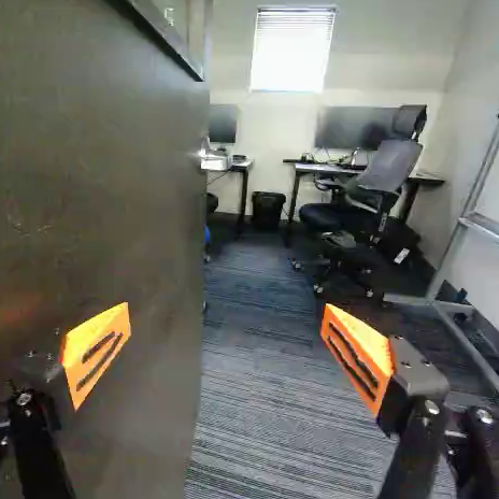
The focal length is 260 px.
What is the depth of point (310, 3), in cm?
227.0
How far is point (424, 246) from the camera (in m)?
2.321
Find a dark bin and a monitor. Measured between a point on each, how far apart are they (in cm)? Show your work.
Dark bin: at (268, 203), depth ≈ 282.4 cm
Monitor: at (223, 114), depth ≈ 265.9 cm
Offset in the image plane ≈ 102.9 cm
Depth offset = 282.4 - 265.9 = 16.5 cm
Straight-line distance = √(offset in the image plane² + depth offset²) = √(102.9² + 16.5²) = 104.2 cm
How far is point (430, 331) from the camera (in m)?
1.535
